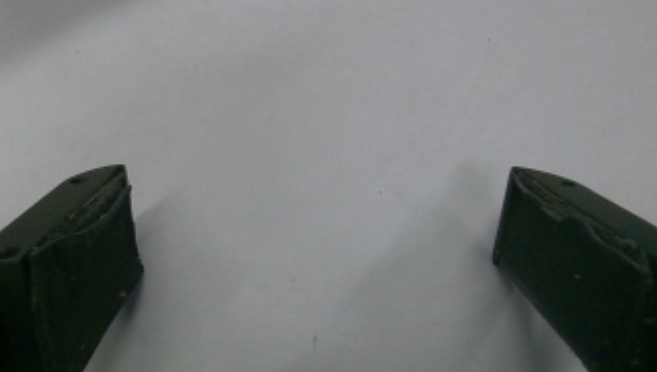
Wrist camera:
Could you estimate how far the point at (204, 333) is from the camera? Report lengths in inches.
3.5
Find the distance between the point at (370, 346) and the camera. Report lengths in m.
0.092
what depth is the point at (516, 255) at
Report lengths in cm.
8.8
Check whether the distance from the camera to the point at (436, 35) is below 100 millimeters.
nope
